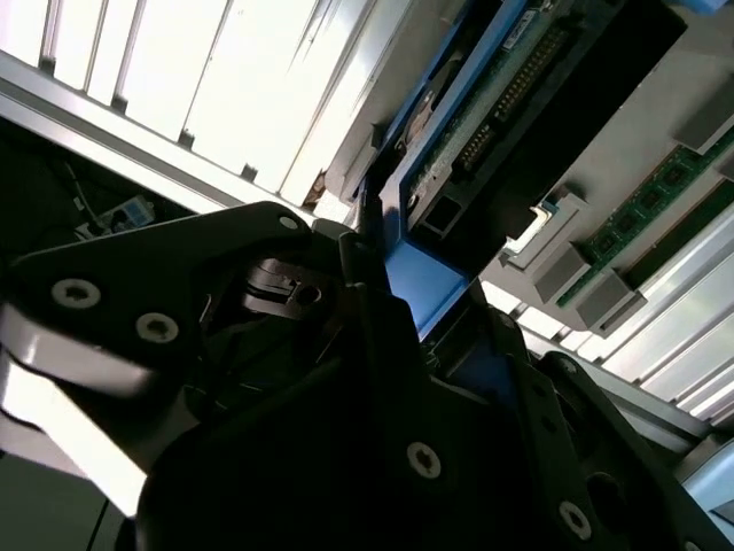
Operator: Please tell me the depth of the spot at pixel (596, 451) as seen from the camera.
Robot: 10.0 cm
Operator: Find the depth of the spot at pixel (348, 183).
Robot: 24.4 cm
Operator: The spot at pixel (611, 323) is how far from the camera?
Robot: 27.8 cm
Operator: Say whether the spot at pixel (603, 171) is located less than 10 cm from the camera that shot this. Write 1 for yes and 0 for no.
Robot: 0
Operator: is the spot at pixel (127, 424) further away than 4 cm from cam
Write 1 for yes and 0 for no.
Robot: 1
